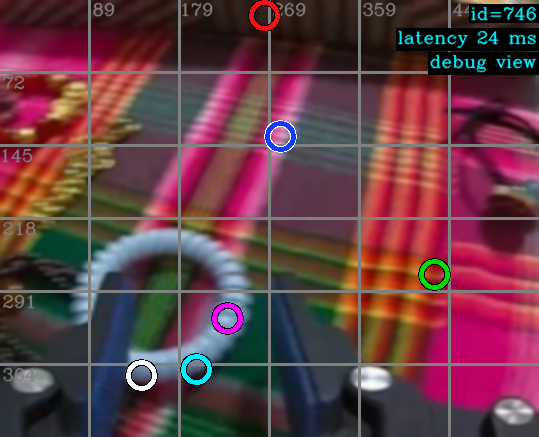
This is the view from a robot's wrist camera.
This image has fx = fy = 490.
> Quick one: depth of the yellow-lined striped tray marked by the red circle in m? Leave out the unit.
0.222
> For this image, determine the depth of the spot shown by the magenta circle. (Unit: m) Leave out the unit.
0.146
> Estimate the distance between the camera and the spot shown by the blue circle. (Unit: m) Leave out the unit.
0.198
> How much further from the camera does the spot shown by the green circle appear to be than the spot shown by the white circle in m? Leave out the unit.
0.027
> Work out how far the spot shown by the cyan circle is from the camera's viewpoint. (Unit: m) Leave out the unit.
0.140
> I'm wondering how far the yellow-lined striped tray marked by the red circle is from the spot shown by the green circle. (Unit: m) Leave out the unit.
0.145
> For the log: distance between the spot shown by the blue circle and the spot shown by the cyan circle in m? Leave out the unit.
0.101
